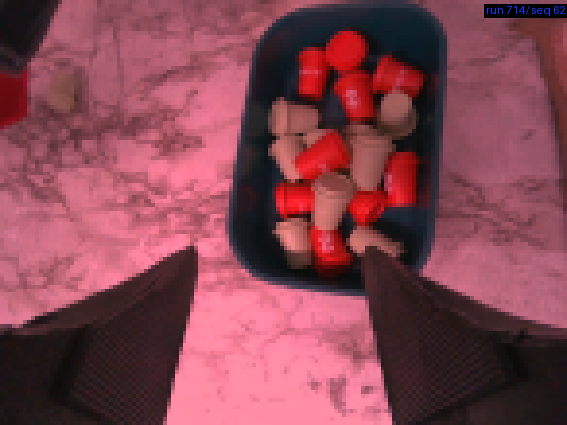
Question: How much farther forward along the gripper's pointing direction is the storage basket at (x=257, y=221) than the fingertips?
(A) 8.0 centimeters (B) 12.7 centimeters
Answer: B

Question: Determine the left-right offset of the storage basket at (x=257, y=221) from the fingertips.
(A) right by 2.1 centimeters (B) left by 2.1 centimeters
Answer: B

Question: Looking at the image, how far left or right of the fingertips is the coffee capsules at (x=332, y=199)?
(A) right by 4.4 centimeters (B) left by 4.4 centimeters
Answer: A

